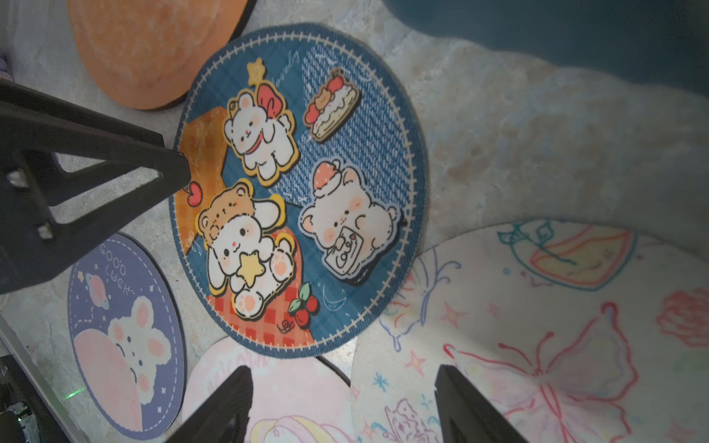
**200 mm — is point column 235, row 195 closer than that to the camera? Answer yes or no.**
Yes.

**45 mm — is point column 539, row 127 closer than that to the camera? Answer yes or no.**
No.

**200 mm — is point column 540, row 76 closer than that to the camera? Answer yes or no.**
Yes.

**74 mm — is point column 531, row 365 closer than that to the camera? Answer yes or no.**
No.

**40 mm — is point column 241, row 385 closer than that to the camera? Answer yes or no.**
No.

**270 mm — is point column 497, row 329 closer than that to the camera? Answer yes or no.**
Yes.

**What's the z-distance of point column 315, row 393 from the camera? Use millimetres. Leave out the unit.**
155

